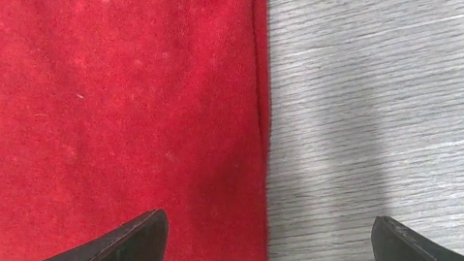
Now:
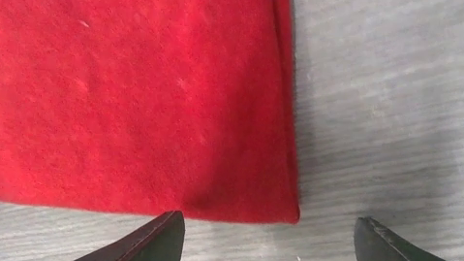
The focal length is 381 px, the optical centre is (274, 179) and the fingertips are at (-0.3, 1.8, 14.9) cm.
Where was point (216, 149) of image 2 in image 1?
[199, 216]
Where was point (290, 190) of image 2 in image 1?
[263, 253]
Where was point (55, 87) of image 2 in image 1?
[42, 150]
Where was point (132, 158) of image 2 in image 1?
[114, 221]
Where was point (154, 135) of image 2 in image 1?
[139, 200]
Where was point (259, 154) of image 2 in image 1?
[239, 222]
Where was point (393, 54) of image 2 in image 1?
[350, 145]
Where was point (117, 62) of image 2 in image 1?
[108, 132]
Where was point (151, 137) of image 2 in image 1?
[136, 202]
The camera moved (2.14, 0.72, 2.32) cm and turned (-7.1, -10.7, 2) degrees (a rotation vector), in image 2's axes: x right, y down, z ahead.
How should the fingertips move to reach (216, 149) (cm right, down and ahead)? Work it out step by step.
Same point in image 1: (199, 216)
Lens distortion: small
Without the rotation = (199, 216) rotated by (7.1, 10.7, -2) degrees = (272, 170)
Shift in x = 272 - 216 = 56 px
Pixels from centre = 272 - 274 = -2 px
Depth = (focal length × move right - pixels from centre × move ahead) / shift = (381 × 2.14 - (-2) × 2.32) / 56 = (815.34 - (-4.64)) / 56 = 819.98 / 56 = 14.6 cm
Right of the camera = (x - centre x) × depth / focal length = (216 - 274) × 14.6 / 381 = -2.2 cm
Down from the camera = (y - centre y) × depth / focal length = (149 - 179) × 14.6 / 381 = -1.1 cm
From the fingertips = (right, down, depth) - fingertips = (-2.2, -1.1, 14.6) - (-0.3, 1.8, 14.9) = (-1.9, -2.9, -0.3) cm
Between the fingers? no
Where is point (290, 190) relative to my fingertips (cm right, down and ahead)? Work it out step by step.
Same point in image 1: (263, 253)
Lens distortion: small
Without the rotation = (263, 253) rotated by (7.1, 10.7, -2) degrees = (336, 205)
Shift in x = 336 - 290 = 46 px
Pixels from centre = 336 - 274 = 62 px
Depth = (focal length × move right - pixels from centre × move ahead) / shift = (381 × 2.14 - 62 × 2.32) / 46 = (815.34 - 143.84) / 46 = 671.5 / 46 = 14.6 cm
Right of the camera = (x - centre x) × depth / focal length = (290 - 274) × 14.6 / 381 = 0.6 cm
Down from the camera = (y - centre y) × depth / focal length = (190 - 179) × 14.6 / 381 = 0.4 cm
From the fingertips = (right, down, depth) - fingertips = (0.6, 0.4, 14.6) - (-0.3, 1.8, 14.9) = (0.9, -1.4, -0.3) cm
Between the fingers? maybe
